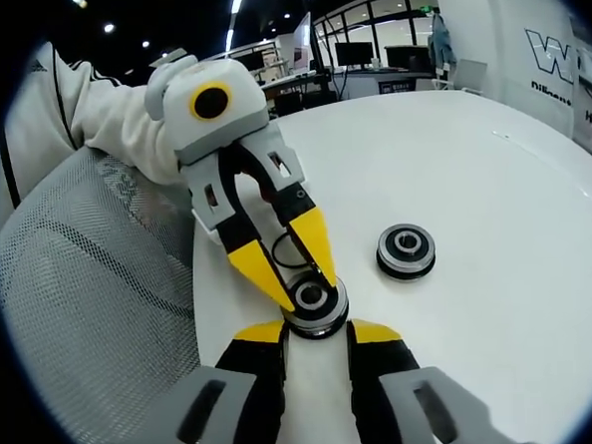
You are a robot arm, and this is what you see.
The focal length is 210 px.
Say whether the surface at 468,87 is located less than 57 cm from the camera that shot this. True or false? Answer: False.
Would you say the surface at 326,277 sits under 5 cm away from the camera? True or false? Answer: False.
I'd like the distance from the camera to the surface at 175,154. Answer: That's 12.9 cm.
